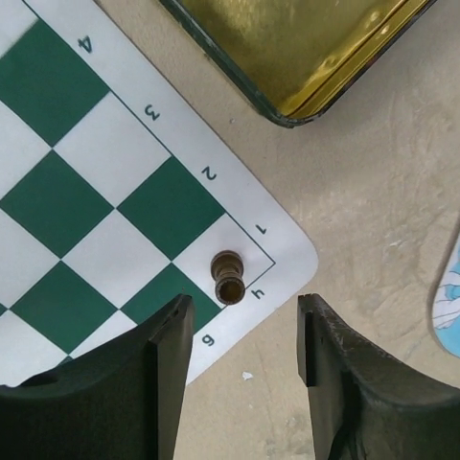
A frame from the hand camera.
<question>Would the hand remain short of the gold tin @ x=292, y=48 following a 0.2 metres forward move along its axis?</question>
<answer>no</answer>
<question>Would the hand remain short of the board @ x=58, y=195 following a 0.026 metres forward move along its axis?</question>
<answer>yes</answer>
<question>Do I correct left or right to get aligned with the gold tin?</question>
<answer>right</answer>
<question>Relative to the hand, does the board fall on the left or right?</question>
<answer>left</answer>
